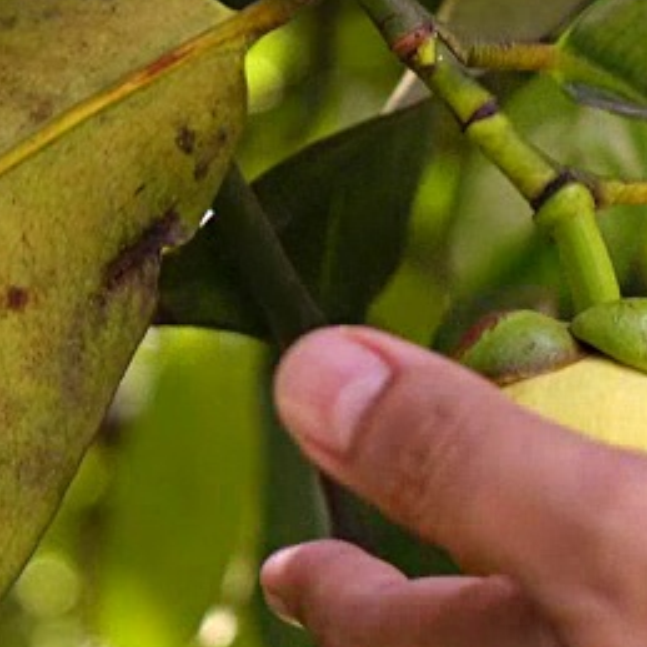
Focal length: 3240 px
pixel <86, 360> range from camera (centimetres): 58
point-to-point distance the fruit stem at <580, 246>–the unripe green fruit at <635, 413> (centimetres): 4
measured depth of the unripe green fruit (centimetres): 54
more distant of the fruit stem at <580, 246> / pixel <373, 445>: fruit stem at <580, 246>
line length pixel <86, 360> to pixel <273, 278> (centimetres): 15
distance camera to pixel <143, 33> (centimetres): 60
